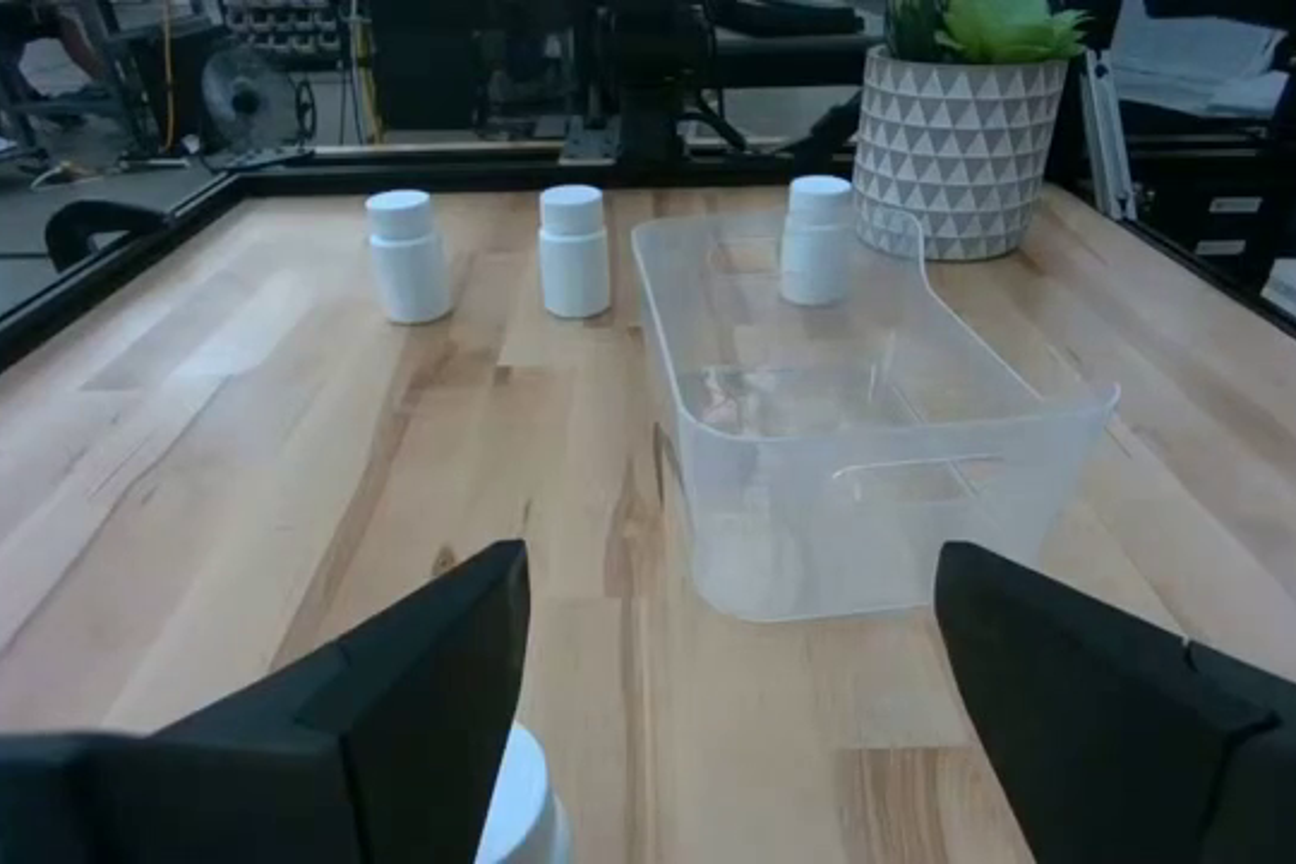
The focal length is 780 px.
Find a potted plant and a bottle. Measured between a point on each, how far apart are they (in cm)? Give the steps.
Potted plant: at (973, 58), depth ≈ 57.1 cm
Bottle: at (572, 236), depth ≈ 47.2 cm
Difference across the image ≈ 32.6 cm
Depth difference = 57.1 - 47.2 = 9.9 cm
Straight-line distance = √(difference across the image² + depth difference²) = √(32.6² + 9.9²) = 34.1 cm
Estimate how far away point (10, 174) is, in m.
3.488
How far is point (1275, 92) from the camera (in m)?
0.914
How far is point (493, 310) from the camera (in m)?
0.520
